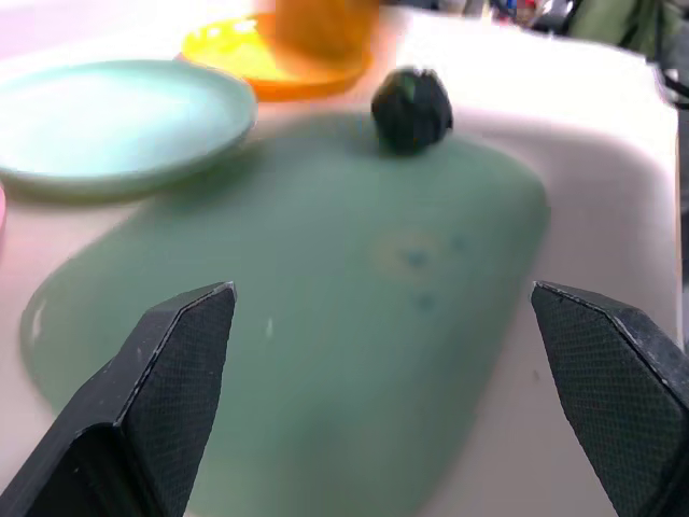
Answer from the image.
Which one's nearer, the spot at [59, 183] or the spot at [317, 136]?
the spot at [59, 183]

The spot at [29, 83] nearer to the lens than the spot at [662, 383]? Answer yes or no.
no

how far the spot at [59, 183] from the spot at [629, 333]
27.6cm

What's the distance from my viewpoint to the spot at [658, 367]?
6.3cm

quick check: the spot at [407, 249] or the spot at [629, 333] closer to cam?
the spot at [629, 333]

